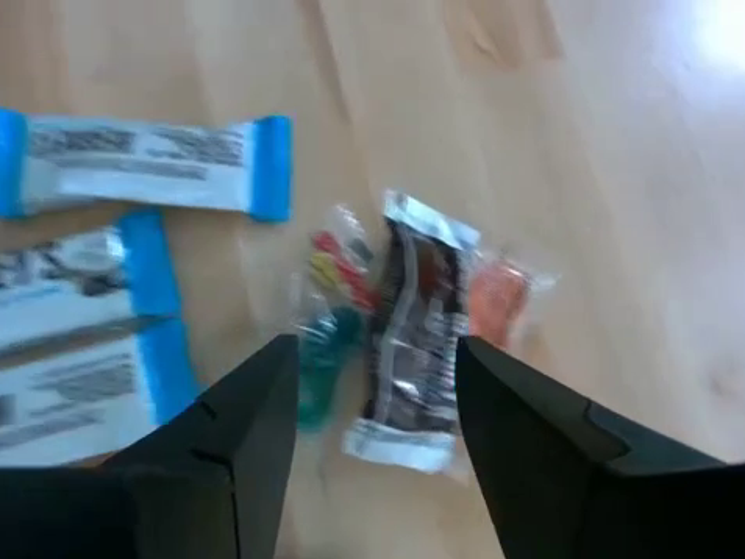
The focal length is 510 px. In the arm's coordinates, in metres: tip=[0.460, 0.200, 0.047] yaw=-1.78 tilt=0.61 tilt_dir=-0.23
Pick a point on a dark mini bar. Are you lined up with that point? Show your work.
Dark mini bar: pixel (414, 334)
Spot straight below the gripper: (381, 373)
Error right in the image ~ 0.009 m
Error up in the image ~ 0.011 m
Image right, in the arm's axes = (cos(yaw), sin(yaw)) = (cos(-1.78), sin(-1.78)) = (-0.208, -0.978)
Image up, in the arm's axes = (-sin(yaw), cos(yaw)) = (0.978, -0.208)
Move = error right * image right + error up * image up = 0.009 * (-0.208, -0.978) + 0.011 * (0.978, -0.208) = (0.009, -0.011) m
Target = tip + move = (0.460, 0.200) + (0.009, -0.011) = (0.469, 0.189) m
Distance to move = sqrt(0.009**2 + (-0.011)**2) = 0.014 m
Lined up (within 0.02 m)? 0.014 < 0.02, so yes
